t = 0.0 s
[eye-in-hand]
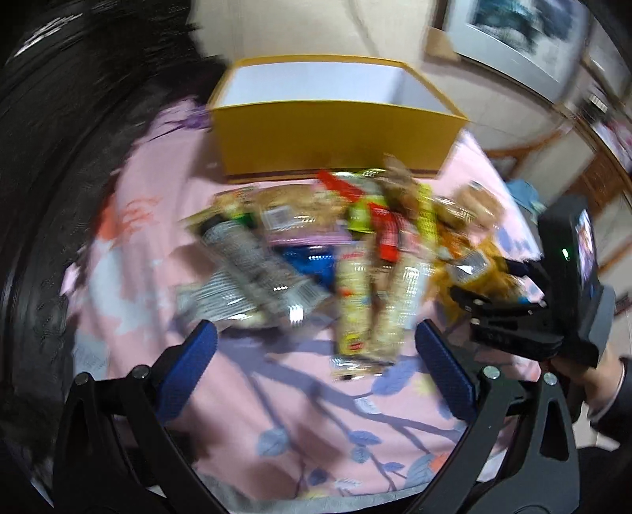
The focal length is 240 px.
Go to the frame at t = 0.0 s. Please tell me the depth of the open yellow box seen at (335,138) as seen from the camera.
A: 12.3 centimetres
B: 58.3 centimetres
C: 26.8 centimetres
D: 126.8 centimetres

C

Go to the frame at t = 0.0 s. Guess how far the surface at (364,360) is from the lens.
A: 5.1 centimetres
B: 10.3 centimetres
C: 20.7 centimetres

C

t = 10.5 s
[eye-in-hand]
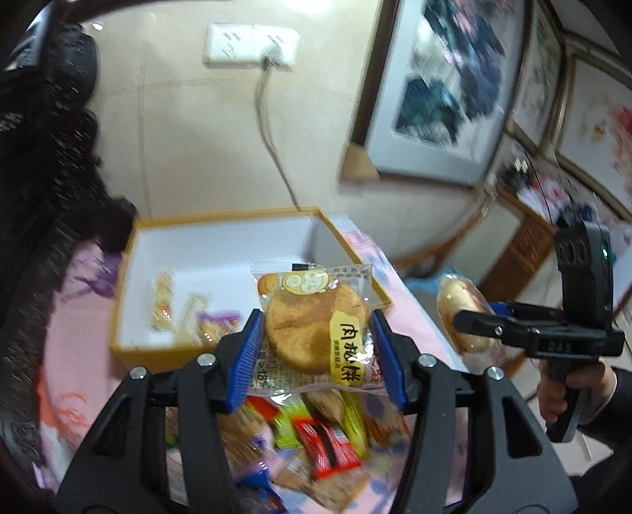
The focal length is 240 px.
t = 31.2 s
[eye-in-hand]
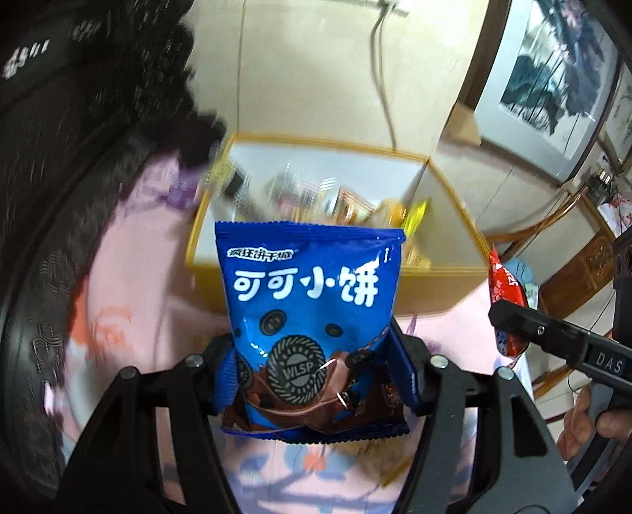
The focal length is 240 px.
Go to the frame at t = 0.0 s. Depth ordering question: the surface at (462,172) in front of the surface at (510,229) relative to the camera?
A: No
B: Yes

A

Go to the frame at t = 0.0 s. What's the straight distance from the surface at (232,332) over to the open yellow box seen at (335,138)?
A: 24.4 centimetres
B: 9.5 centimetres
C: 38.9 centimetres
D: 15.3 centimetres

A

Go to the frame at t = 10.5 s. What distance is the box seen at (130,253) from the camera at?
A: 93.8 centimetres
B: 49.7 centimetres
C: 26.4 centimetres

C

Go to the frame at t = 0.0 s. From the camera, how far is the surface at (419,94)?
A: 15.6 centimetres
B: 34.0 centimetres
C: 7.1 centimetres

B

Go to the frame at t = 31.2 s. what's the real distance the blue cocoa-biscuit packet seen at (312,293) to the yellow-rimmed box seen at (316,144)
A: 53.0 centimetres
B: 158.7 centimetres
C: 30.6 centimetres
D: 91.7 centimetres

C

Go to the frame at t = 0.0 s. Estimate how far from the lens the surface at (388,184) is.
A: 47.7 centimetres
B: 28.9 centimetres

B

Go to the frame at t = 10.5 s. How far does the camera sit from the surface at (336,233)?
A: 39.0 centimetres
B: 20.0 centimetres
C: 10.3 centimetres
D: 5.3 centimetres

A

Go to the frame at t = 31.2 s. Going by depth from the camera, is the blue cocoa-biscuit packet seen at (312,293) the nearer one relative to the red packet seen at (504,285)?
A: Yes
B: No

A

